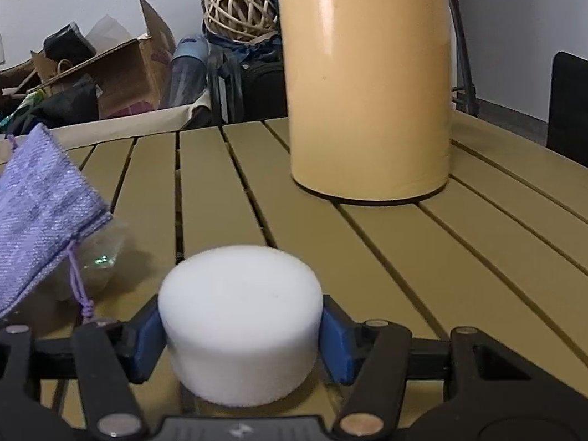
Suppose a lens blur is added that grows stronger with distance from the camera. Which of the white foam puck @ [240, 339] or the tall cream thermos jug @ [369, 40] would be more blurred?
The tall cream thermos jug

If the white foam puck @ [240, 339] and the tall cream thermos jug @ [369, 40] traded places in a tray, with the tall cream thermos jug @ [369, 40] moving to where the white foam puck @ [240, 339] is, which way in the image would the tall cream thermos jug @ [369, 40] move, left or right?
Left

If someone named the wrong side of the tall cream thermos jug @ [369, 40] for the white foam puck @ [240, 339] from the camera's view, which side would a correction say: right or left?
Left

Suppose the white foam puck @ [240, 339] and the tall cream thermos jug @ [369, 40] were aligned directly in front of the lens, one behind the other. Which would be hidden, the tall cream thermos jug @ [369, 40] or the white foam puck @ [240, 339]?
The tall cream thermos jug

